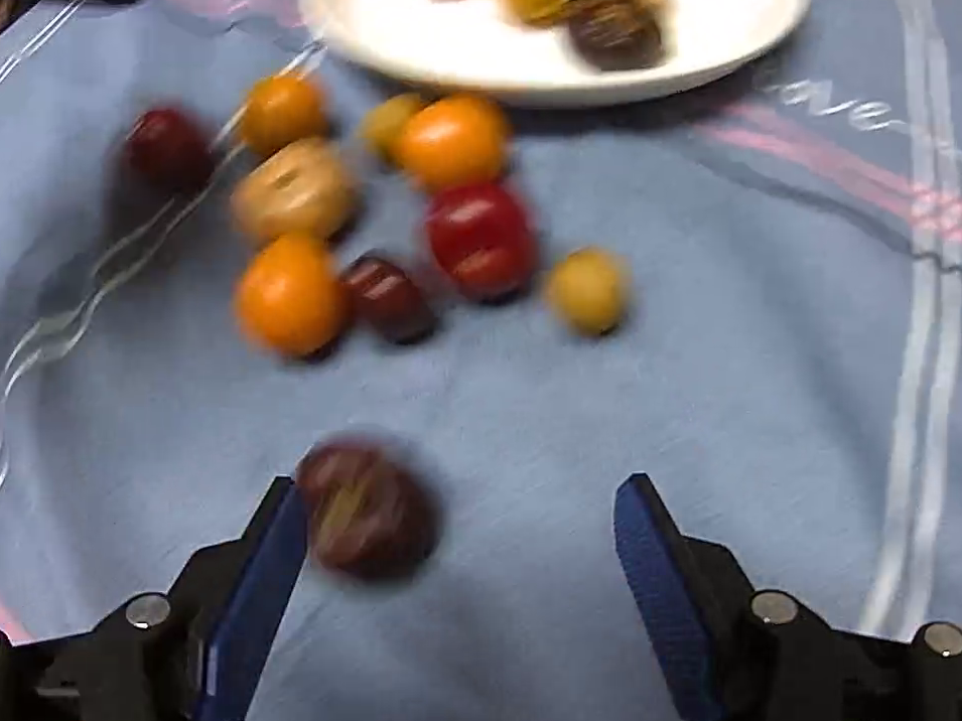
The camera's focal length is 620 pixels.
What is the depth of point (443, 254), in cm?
19.1
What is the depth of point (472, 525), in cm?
16.9
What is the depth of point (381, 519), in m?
0.15
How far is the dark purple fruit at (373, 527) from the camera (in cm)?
16.9
